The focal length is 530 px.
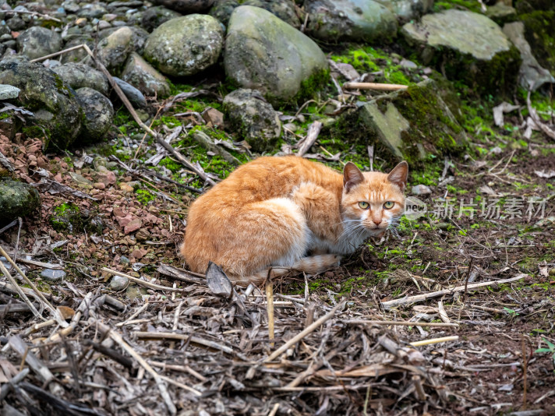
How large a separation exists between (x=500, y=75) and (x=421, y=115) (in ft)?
9.39

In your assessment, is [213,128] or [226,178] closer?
[226,178]

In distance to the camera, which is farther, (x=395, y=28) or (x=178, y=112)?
(x=395, y=28)

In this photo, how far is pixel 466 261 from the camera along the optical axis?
5.62 meters

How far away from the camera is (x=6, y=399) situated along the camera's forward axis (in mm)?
3210

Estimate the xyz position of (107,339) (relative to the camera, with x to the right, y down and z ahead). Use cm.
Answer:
(-118, 91, 367)

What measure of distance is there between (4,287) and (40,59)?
423cm

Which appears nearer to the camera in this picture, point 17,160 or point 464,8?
point 17,160

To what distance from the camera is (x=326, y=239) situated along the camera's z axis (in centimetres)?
576

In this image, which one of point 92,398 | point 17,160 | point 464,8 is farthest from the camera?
point 464,8

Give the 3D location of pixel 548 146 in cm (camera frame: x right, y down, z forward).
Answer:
(445, -101, 890)

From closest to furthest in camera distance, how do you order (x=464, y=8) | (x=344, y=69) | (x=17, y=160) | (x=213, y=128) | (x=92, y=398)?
1. (x=92, y=398)
2. (x=17, y=160)
3. (x=213, y=128)
4. (x=344, y=69)
5. (x=464, y=8)

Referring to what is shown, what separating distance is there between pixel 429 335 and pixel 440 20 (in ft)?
24.9

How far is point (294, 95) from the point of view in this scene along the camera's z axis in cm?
797

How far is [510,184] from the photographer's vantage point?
7.64 m

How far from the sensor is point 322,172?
606 centimetres

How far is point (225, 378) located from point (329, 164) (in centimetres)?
443

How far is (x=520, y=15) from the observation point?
36.2 ft

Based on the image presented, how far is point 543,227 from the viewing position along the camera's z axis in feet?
20.6

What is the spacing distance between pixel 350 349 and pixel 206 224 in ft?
6.51

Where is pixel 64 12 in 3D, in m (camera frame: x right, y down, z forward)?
(-3.37, -3.09, 8.38)

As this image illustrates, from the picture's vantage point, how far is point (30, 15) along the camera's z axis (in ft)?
26.7

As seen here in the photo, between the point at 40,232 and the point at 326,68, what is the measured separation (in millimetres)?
5084
